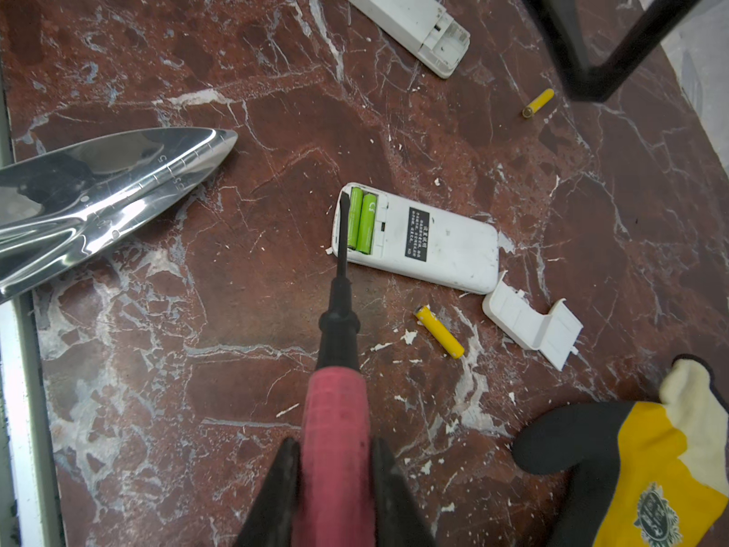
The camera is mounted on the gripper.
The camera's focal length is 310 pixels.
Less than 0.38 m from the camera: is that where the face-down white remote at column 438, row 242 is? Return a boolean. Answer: True
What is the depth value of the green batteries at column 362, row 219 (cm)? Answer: The depth is 22.4 cm.
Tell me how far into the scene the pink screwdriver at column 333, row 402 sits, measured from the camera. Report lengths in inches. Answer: The pink screwdriver at column 333, row 402 sits about 3.4 in away.
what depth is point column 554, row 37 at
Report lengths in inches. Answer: About 5.1 in.
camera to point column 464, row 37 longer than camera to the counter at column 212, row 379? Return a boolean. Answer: True
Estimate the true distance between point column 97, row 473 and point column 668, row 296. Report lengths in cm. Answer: Roughly 49.2 cm.
